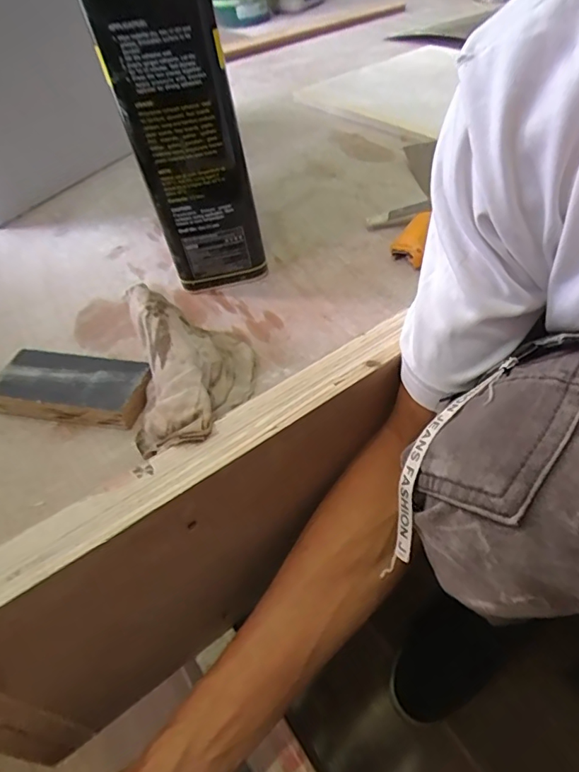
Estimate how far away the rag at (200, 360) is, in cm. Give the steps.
Opposite edges: (142, 282), (143, 459)
Physical size ≈ 13.3 cm
Size in the image = √((143 − 142)² + (459 − 282)²) = 177 px
Focal length ≈ 490 px
Depth = focal length × physical size / size in the image = 490 × 13.3 / 177 = 36.8 cm
